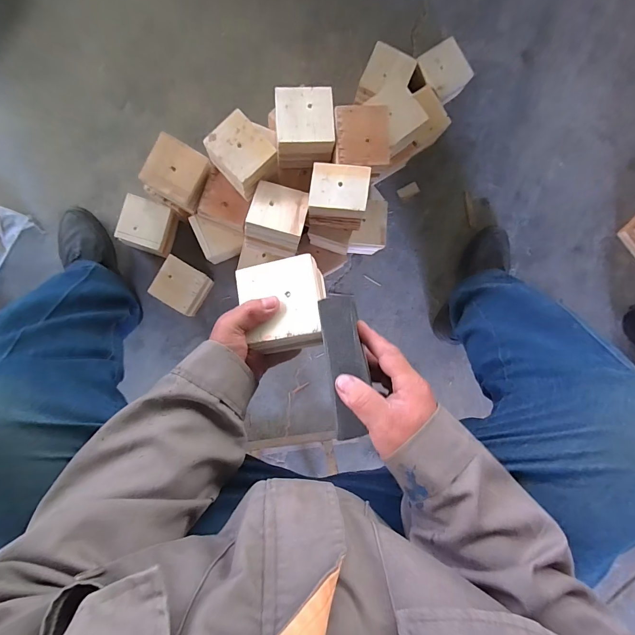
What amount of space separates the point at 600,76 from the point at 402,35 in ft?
1.537

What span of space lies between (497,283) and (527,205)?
0.961 ft

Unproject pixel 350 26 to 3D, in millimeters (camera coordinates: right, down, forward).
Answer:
(69, -650, 840)

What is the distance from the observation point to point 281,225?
1.885 ft

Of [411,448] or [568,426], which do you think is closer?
[411,448]

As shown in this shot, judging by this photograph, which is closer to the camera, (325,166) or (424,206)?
(325,166)

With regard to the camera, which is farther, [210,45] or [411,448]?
[210,45]

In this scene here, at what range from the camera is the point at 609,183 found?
902 mm

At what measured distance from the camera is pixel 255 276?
0.401 metres

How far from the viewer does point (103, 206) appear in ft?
2.467

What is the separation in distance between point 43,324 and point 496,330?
687 mm

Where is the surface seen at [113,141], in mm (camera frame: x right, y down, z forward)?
(-464, -394, 790)

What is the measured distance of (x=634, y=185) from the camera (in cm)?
89.6

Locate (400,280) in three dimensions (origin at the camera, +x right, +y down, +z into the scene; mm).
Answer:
(193, -83, 835)

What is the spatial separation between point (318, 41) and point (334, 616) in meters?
1.020

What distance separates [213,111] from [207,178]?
239mm

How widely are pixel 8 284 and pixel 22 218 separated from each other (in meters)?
0.154

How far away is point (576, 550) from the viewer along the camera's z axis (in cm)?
34.2

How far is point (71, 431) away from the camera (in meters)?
0.319

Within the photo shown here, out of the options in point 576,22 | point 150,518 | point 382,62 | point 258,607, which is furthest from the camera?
point 576,22

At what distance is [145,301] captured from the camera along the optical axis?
754mm

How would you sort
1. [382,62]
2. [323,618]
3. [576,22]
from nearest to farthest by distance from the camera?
1. [323,618]
2. [382,62]
3. [576,22]

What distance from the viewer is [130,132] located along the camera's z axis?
79.4 cm
